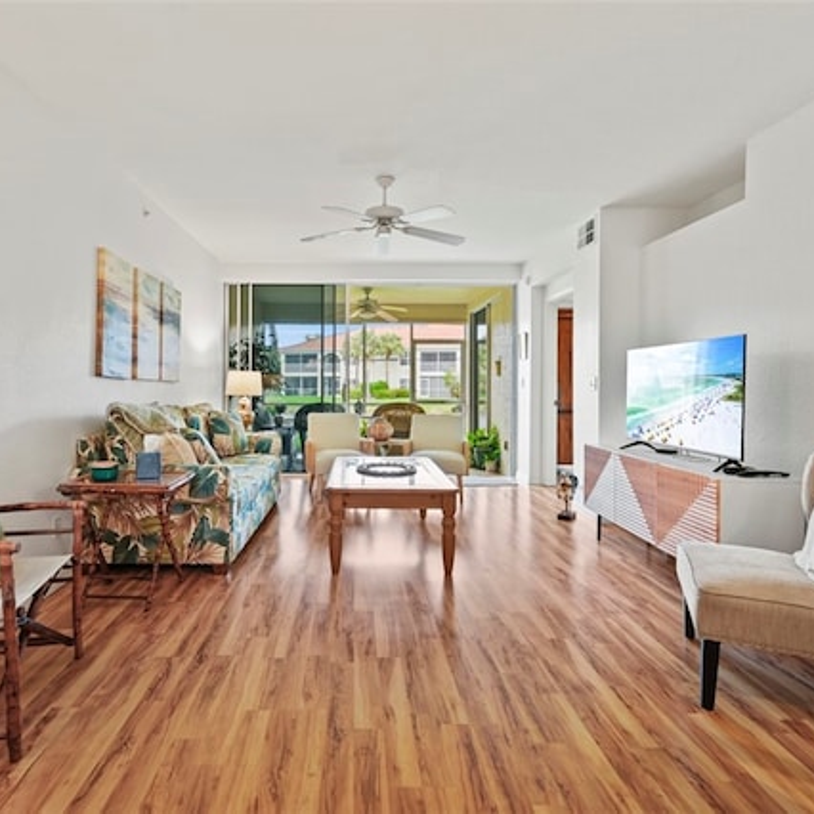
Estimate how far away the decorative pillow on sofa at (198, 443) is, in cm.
415.2
